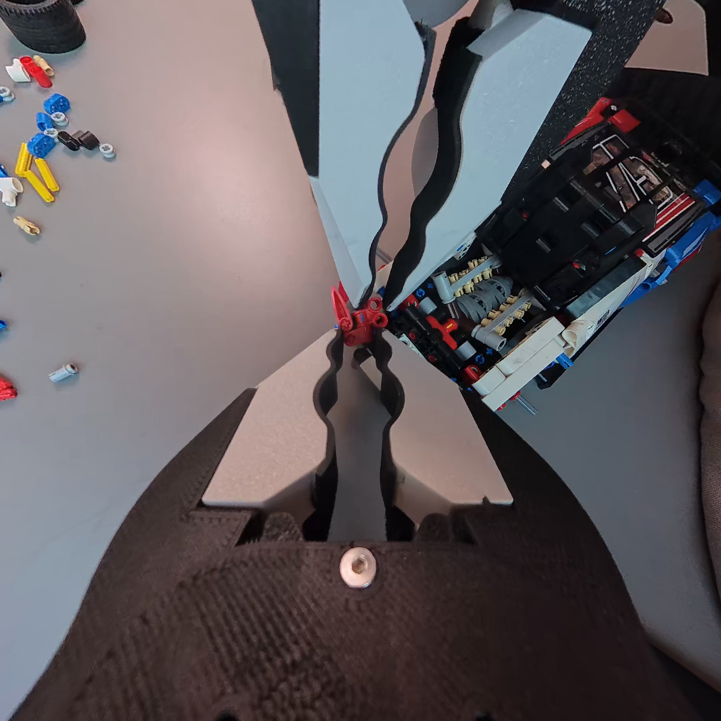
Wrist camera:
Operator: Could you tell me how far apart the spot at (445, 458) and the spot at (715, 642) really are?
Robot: 0.227 metres
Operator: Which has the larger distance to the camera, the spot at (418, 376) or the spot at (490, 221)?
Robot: The spot at (490, 221)
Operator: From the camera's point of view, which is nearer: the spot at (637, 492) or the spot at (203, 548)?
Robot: The spot at (203, 548)
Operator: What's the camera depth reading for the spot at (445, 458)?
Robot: 0.073 metres
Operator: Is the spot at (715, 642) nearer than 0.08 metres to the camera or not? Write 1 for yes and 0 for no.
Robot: 0
